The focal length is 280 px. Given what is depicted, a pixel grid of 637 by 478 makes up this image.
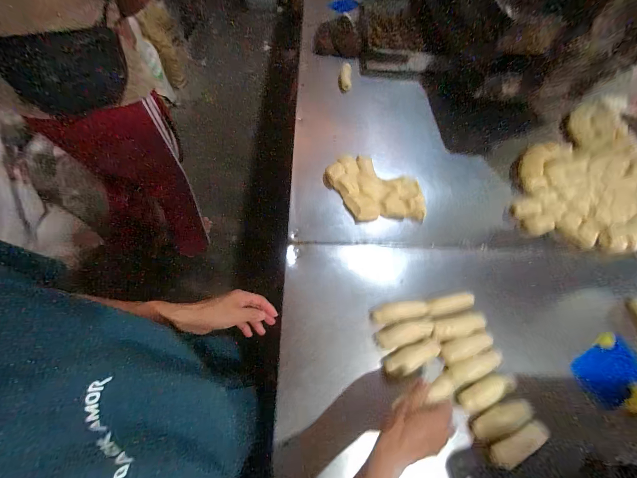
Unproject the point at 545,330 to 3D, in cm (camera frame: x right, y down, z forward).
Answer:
(46.5, 18.8, 56.8)

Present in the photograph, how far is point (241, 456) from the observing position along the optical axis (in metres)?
0.399

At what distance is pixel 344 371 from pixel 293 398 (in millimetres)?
100

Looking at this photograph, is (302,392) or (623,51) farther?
(623,51)

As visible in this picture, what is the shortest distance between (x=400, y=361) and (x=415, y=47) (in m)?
0.964

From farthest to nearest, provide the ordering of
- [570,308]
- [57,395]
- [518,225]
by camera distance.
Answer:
[518,225] → [570,308] → [57,395]

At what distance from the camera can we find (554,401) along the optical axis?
492 millimetres

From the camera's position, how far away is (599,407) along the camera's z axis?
48.0cm

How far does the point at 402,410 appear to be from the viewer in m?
0.390

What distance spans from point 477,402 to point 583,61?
0.882 meters

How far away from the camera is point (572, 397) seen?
49.3 cm

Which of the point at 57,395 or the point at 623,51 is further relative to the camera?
the point at 623,51

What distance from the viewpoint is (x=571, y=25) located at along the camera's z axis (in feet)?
2.204

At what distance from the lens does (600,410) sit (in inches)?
18.80

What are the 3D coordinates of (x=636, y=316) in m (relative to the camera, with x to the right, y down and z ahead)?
(0.641, 0.156, 0.559)

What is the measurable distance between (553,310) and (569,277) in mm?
90

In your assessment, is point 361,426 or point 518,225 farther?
point 518,225

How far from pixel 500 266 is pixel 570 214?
0.753 feet

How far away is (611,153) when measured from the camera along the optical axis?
0.787 metres

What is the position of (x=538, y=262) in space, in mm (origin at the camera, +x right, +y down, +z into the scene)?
(505, 53, 636)

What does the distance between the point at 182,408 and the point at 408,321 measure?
0.397m

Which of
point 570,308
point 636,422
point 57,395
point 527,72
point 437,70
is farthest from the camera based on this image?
point 437,70

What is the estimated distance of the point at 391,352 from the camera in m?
0.515
